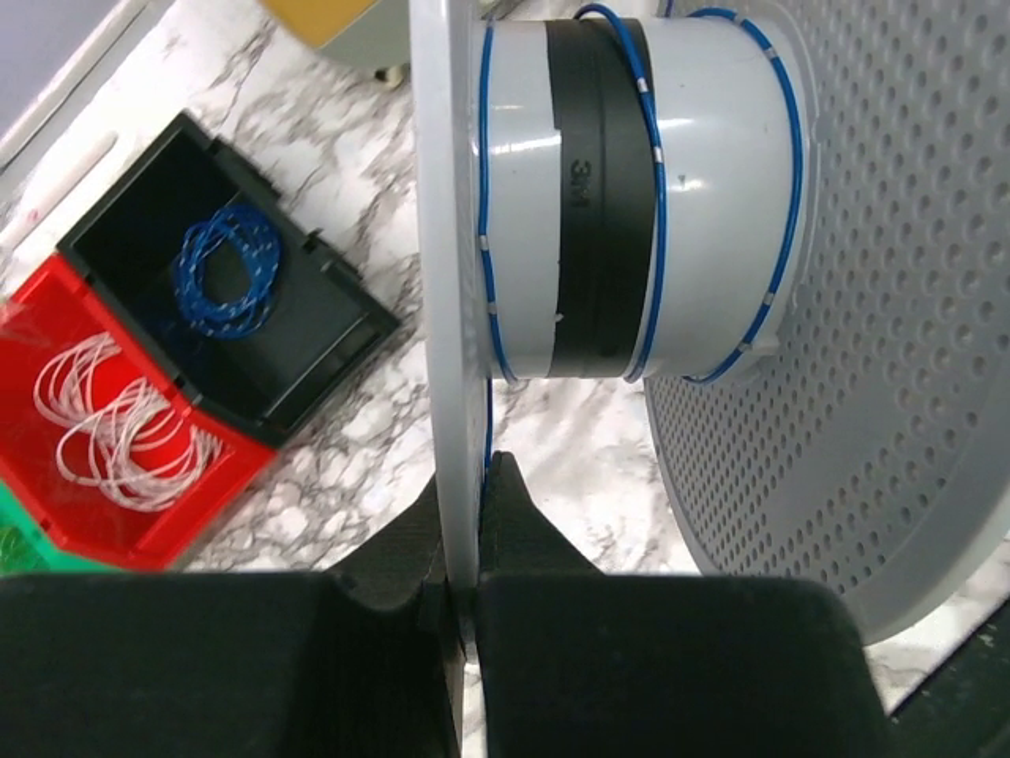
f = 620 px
A gripper starting at the camera moves straight at a fixed speed. Which of the grey perforated spool or the blue coil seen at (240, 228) takes more time to reach? The blue coil.
If something moved straight from the lens to each object at the same pace, which trip, to the grey perforated spool or the blue coil, would be quicker? The grey perforated spool.
Listing them right to left as the camera sees them, which should I name first, the grey perforated spool or the blue coil? The grey perforated spool.
Which side of the blue coil, right or left from the camera's view, is farther from the grey perforated spool for a hand to reach in? Left.
